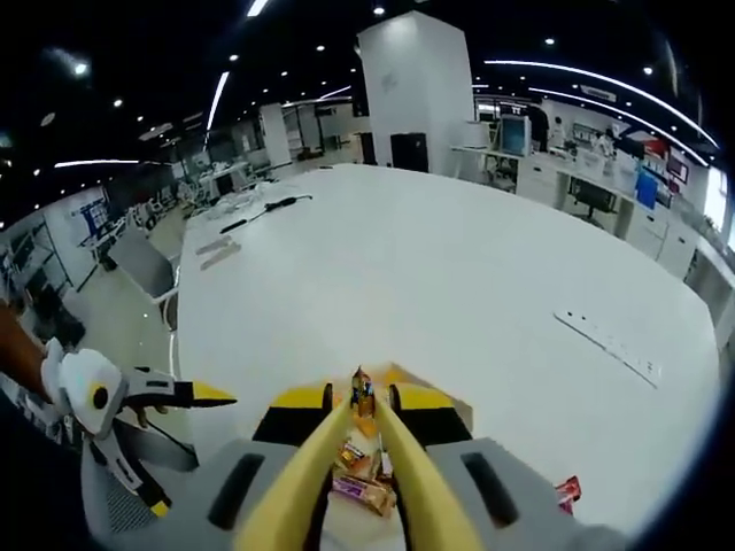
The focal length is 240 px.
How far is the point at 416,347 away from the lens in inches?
13.18

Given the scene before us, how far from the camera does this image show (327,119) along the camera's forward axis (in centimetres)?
538.4

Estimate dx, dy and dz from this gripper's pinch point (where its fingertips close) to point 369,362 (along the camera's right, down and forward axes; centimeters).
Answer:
(-0.3, 6.1, 19.7)

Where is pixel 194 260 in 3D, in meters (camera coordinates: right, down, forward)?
(-0.583, -0.065, 0.691)

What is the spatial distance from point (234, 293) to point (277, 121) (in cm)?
639.2

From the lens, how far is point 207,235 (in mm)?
859

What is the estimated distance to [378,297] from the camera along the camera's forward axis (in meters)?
0.432

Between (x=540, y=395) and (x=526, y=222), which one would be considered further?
(x=526, y=222)

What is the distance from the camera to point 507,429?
0.683ft

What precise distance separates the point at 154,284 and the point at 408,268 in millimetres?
1260

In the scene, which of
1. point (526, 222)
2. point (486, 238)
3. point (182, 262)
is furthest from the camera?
point (182, 262)

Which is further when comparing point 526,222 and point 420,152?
point 420,152

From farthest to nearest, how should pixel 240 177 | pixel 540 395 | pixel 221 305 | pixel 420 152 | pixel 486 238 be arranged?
pixel 240 177
pixel 420 152
pixel 486 238
pixel 221 305
pixel 540 395

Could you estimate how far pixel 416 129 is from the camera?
238.2 centimetres

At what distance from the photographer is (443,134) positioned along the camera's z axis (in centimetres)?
235.3

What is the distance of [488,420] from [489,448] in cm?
23.9

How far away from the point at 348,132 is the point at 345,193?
5867mm

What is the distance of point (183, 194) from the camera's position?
4672 mm

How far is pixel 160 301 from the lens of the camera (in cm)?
85.6

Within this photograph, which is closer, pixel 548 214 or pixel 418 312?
pixel 418 312

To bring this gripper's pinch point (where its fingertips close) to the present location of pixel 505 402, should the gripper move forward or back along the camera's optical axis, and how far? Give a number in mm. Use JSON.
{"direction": "forward", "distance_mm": 110}

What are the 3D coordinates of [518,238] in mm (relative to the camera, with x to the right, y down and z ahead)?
(410, -108, 541)

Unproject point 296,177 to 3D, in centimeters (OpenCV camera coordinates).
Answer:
(-44.7, -68.3, 148.8)

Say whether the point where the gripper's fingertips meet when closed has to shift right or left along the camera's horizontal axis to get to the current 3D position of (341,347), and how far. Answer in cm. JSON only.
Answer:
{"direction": "left", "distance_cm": 4.4}

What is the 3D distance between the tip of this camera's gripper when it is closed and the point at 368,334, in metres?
0.242

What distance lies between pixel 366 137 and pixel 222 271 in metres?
3.324

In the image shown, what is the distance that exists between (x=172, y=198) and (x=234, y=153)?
6.680ft
